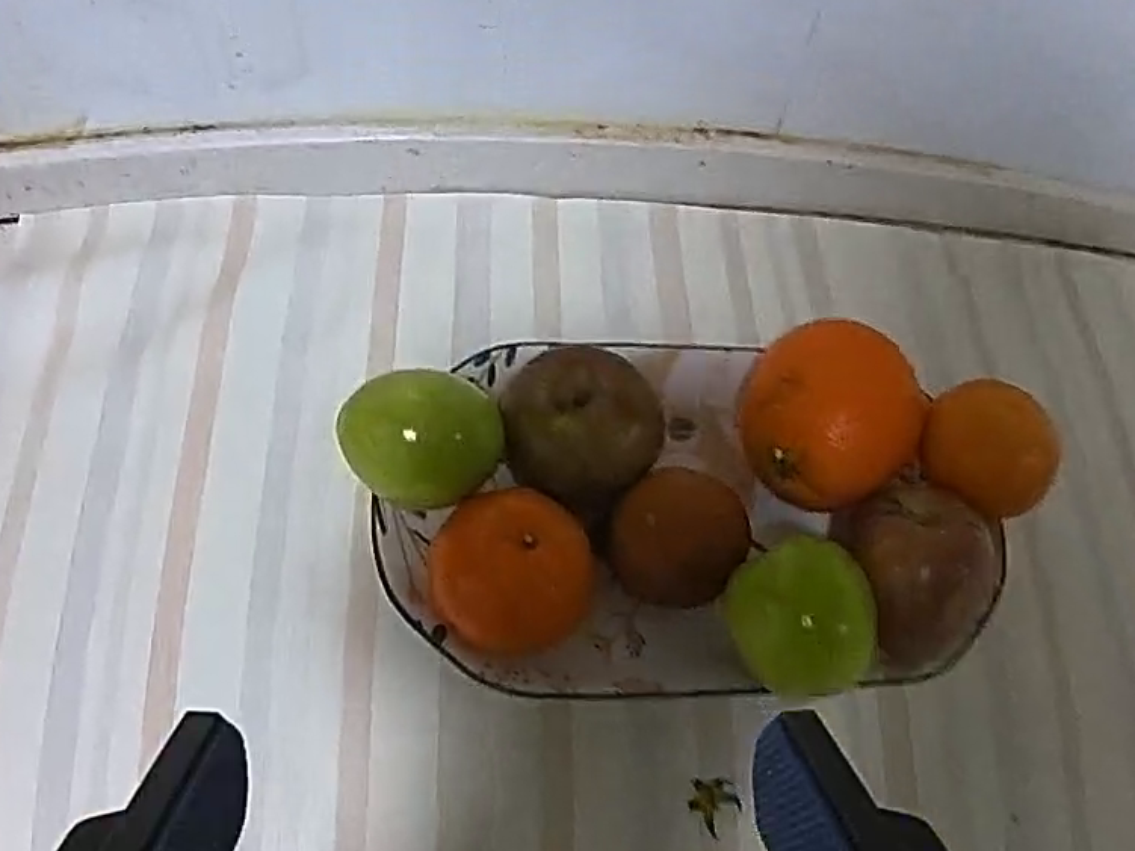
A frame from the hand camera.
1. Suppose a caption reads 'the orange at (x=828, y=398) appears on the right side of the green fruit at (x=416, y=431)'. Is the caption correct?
Yes.
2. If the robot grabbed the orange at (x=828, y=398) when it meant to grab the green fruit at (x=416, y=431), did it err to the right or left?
Right.
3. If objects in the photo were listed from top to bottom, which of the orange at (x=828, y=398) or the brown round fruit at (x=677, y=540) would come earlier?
The orange.
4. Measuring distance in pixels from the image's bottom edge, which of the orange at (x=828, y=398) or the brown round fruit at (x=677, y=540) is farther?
The orange.
